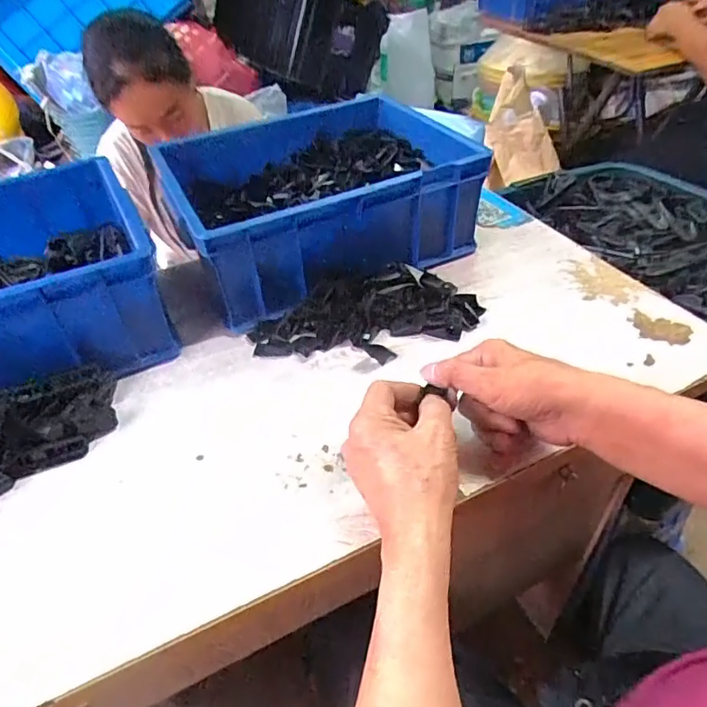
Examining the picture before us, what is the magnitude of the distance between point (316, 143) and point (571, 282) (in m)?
0.392

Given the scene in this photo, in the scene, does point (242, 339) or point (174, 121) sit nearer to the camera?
point (242, 339)

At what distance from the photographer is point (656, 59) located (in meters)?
1.295

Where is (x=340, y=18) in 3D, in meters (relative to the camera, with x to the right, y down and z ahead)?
(-0.052, -1.327, 2.062)

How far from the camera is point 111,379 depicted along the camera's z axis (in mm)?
515

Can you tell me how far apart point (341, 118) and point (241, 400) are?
1.507 feet

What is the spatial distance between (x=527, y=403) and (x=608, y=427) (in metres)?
0.056

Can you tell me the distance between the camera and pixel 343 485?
422 millimetres

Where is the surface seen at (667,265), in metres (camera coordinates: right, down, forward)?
(0.431, -0.120, 0.714)

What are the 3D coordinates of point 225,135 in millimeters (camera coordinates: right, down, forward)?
(-171, -291, 695)

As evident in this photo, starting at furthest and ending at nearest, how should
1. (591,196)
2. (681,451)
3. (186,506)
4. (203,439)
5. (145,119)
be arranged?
(145,119) > (591,196) > (203,439) > (186,506) > (681,451)

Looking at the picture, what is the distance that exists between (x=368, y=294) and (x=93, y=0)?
1846 mm

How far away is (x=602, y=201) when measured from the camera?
2.750 ft

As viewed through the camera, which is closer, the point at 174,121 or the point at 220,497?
the point at 220,497

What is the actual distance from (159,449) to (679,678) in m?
0.422

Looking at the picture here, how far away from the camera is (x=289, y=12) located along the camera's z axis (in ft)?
5.988

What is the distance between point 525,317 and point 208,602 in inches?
16.14

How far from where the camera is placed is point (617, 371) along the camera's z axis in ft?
1.636

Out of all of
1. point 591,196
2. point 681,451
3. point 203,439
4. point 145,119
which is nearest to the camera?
point 681,451

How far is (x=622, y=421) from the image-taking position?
355 mm

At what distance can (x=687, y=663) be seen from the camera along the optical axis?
0.348m

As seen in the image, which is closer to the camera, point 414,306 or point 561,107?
point 414,306

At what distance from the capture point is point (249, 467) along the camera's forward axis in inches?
17.47
